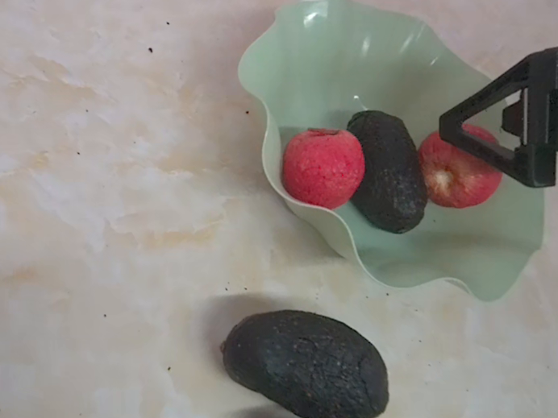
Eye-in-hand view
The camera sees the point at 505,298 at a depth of 446 millimeters.
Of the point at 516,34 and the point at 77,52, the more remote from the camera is the point at 516,34.
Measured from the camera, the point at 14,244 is 281 millimeters away.
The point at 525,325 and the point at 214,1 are 341 millimeters apart.
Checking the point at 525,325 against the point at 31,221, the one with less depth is the point at 31,221.
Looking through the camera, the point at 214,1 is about 461 millimeters away.
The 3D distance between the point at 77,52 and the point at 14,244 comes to 149 millimeters.
